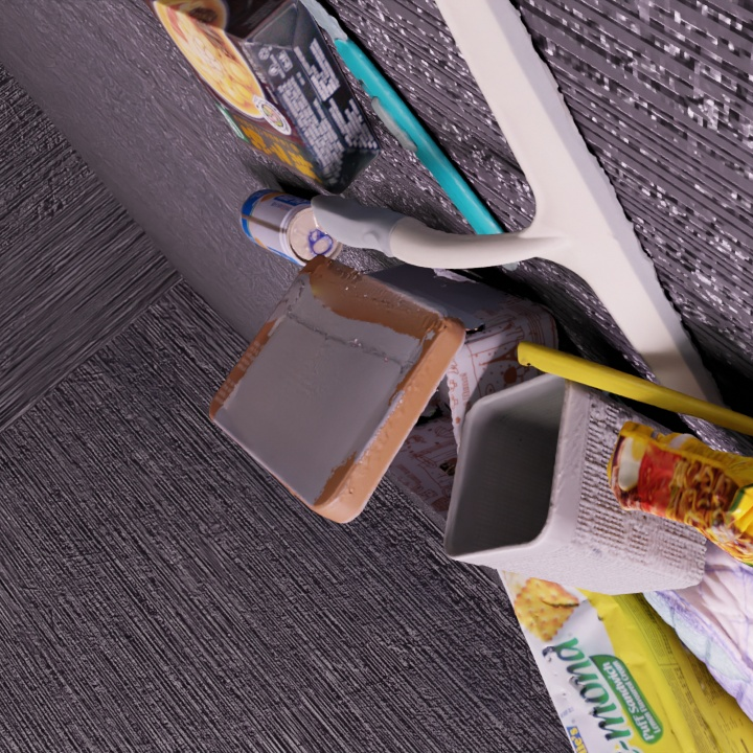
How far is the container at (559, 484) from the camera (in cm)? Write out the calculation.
Endpoints: (445, 539), (705, 539)
Physical span ≈ 13.8 cm
Apparent span = 705 - 445 = 260 px
Focal length ≈ 960 px
Depth = focal length * physical span / apparent span = 960 * 13.8 / 260 = 51.0 cm
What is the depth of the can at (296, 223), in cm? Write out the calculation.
Endpoints: (243, 202), (340, 250)
Physical span ≈ 9.4 cm
Apparent span = sqrt((340 - 243)^2 + (250 - 202)^2) = 108 px
Depth = focal length * physical span / apparent span = 960 * 9.4 / 108 = 83.6 cm
